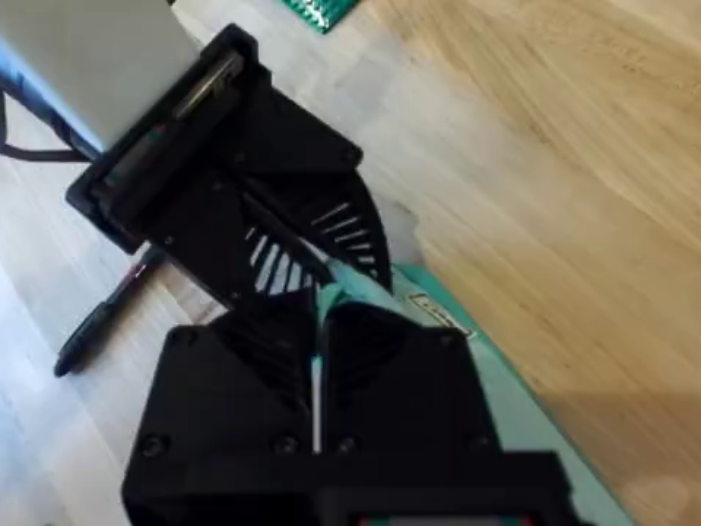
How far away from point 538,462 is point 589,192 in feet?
0.773

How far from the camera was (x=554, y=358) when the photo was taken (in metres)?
0.284

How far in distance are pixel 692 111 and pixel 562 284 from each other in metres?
0.119

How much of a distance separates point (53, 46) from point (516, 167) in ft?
0.801

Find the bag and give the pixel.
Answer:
(495,417)

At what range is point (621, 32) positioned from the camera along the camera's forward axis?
324 millimetres

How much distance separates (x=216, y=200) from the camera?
213mm

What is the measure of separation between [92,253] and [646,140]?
0.358 meters

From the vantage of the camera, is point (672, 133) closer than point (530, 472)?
No

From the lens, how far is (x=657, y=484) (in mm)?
260

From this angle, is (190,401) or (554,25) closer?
(190,401)

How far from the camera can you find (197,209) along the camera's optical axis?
0.211m

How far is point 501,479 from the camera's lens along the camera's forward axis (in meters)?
0.099

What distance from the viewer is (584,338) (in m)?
0.283

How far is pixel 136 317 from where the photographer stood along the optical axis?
349 millimetres

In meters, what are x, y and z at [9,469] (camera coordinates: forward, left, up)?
(0.341, 0.226, -0.137)

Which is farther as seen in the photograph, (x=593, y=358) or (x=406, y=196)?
(x=406, y=196)

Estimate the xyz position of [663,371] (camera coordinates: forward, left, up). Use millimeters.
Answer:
(271, -151, -53)
